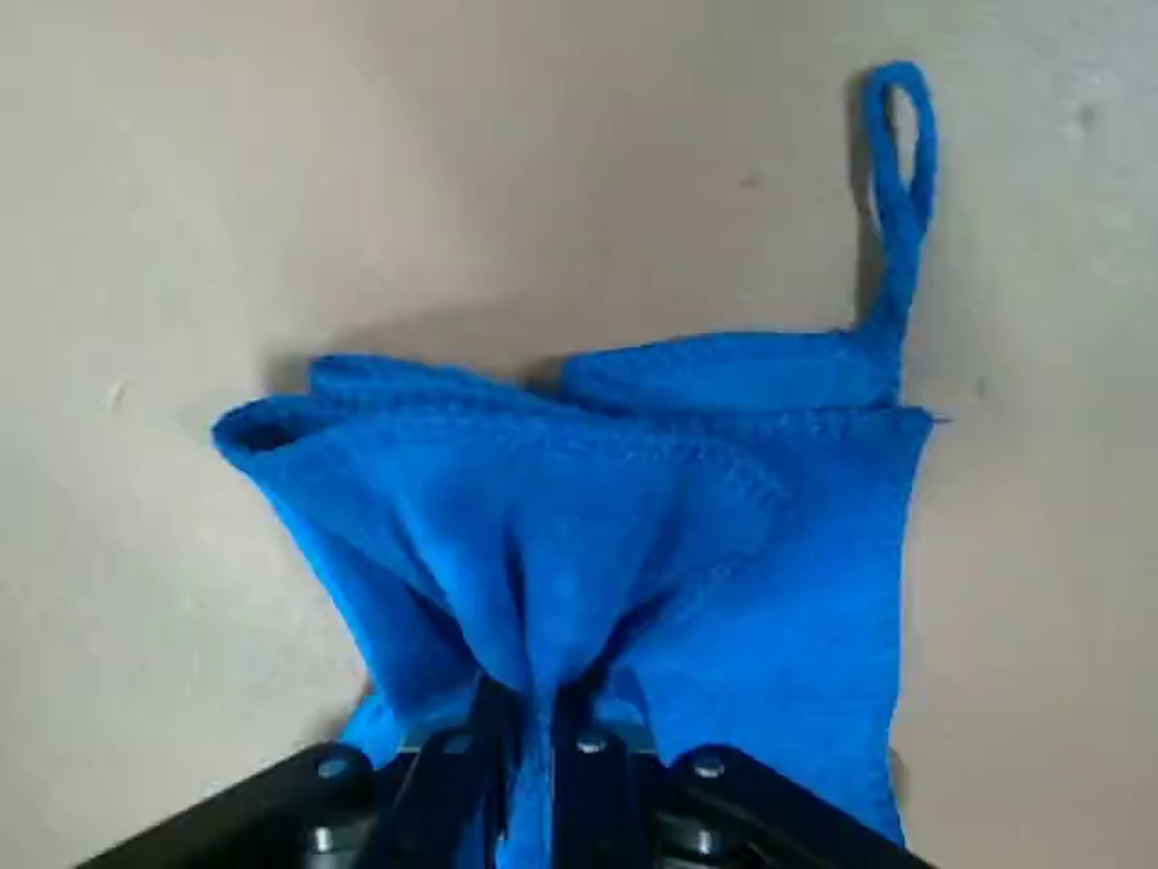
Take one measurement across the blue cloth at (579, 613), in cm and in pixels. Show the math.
Actual span ≈ 13.7 cm
Edges: (347, 735), (926, 433)
Span in pixels = √((926 - 347)² + (735 - 433)²) = 653 px
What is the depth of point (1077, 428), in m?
0.145
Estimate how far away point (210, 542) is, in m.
0.148
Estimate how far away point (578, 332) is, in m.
0.135
